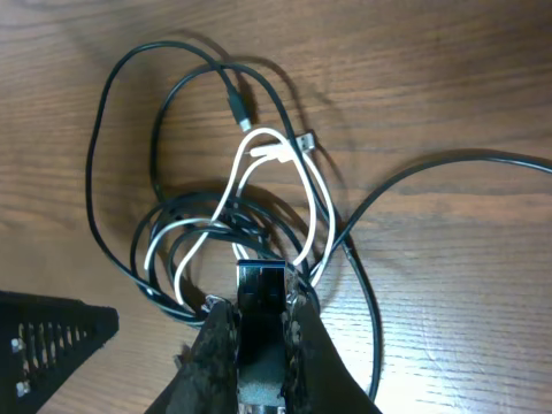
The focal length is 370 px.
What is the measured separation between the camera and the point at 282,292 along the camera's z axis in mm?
95

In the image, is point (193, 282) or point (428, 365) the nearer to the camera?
point (428, 365)

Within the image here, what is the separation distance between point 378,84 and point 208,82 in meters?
0.128

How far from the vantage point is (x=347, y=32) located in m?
0.249

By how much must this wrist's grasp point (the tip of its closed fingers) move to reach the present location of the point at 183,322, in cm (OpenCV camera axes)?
(-6.7, 5.7, 19.6)

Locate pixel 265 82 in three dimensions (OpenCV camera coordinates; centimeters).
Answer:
(-0.8, -8.9, 26.6)

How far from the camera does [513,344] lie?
0.717 ft

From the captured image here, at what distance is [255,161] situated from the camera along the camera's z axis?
0.272 meters

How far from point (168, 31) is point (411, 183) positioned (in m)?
0.226

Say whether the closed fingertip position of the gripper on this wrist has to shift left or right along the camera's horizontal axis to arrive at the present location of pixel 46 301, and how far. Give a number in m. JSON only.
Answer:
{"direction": "left", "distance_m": 0.118}

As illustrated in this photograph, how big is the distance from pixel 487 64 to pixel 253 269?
204mm

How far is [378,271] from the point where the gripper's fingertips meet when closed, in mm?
166

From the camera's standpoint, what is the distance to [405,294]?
239mm

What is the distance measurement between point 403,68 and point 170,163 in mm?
186

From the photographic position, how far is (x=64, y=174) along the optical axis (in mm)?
348

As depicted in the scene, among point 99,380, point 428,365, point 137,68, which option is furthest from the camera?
point 99,380

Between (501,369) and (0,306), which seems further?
(501,369)

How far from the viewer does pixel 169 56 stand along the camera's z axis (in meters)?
0.301

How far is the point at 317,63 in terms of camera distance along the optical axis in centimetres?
25.7

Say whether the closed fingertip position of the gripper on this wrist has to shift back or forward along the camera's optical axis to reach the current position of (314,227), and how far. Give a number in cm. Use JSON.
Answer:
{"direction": "forward", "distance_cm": 15.9}

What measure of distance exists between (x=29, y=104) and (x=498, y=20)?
40.8 centimetres

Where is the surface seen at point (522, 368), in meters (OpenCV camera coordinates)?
(0.139, 0.091, 0.217)

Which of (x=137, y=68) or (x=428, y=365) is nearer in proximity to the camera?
(x=428, y=365)

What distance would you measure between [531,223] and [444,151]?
6.1 centimetres

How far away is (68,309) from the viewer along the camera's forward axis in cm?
19.9

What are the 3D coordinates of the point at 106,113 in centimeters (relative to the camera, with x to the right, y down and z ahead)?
(-15.4, -8.5, 32.8)

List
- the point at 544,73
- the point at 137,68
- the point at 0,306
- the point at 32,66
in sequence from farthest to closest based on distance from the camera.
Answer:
1. the point at 32,66
2. the point at 137,68
3. the point at 544,73
4. the point at 0,306
